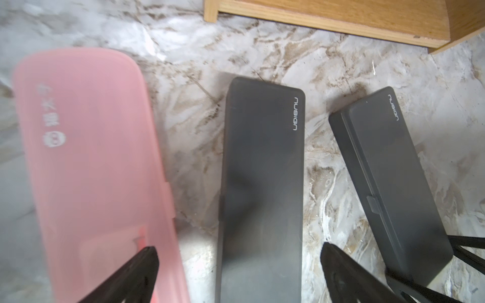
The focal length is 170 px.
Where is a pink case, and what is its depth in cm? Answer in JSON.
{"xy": [101, 187], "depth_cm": 11.1}
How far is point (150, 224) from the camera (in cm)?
11.9
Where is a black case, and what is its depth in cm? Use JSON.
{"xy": [261, 188], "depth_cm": 13.4}
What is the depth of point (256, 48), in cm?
16.7
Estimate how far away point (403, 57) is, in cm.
22.2
